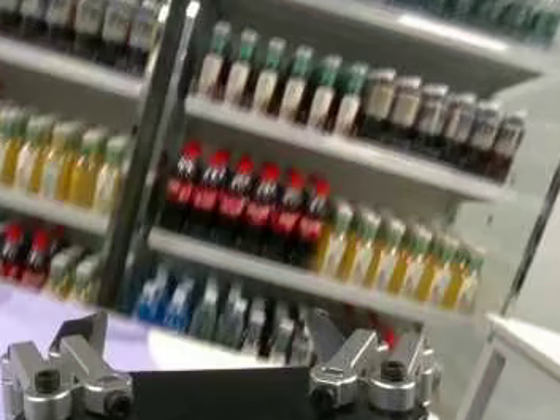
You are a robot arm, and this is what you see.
<question>What's the distance to pixel (441, 160) from the camera position? Report lengths in metres. A rough figure will do. Use a full sentence.</question>
<answer>Looking through the camera, pixel (441, 160) is about 1.4 m away.</answer>
<question>Along the viewing direction, how far away is pixel (249, 290)? Report lengths in metres. A rough figure will do. Use a full sentence.</question>
<answer>The depth at pixel (249, 290) is 1.6 m.</answer>
<question>Has pixel (195, 241) got more than 3.3 m of space between it and the camera? Answer yes or no.</question>
<answer>No</answer>
<question>As seen in the photo, which lies farther from the camera: pixel (435, 281) or pixel (318, 170)? Use a full sentence.</question>
<answer>Between pixel (435, 281) and pixel (318, 170), the object deeper in the scene is pixel (318, 170).</answer>
<question>How far does pixel (143, 149) lie from the point of view of this shot? Report lengths in metres. A rough figure will do. Use a full sentence.</question>
<answer>The depth of pixel (143, 149) is 1.2 m.</answer>
<question>how far pixel (441, 160) from pixel (143, 149)
Report lengths in metres. A rough figure will do. Use a full sentence.</question>
<answer>The distance separating pixel (441, 160) and pixel (143, 149) is roughly 0.8 m.</answer>
<question>Depth to pixel (511, 219), please. Report lengths in metres. A rough figure will do. Use a full sentence.</question>
<answer>Pixel (511, 219) has a depth from the camera of 1.4 m.</answer>
